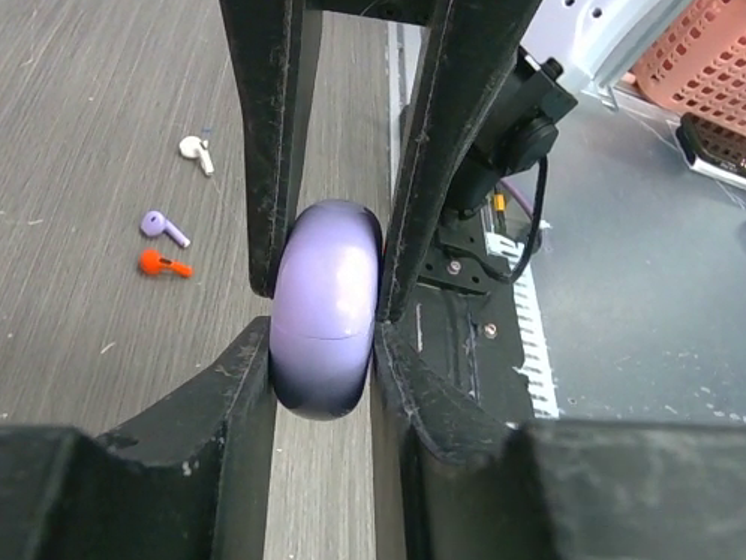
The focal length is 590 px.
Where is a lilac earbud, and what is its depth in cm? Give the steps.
Position in the image: (155, 223)
Opposite edges: (141, 220), (181, 232)
Apparent span = √((181 - 141)² + (232 - 220)²) = 42 px
True span ≈ 2.6 cm
Depth = focal length · true span / apparent span = 590 · 2.6 / 42 = 36.5 cm
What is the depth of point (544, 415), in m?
0.410
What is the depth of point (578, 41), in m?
0.360
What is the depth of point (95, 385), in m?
0.314
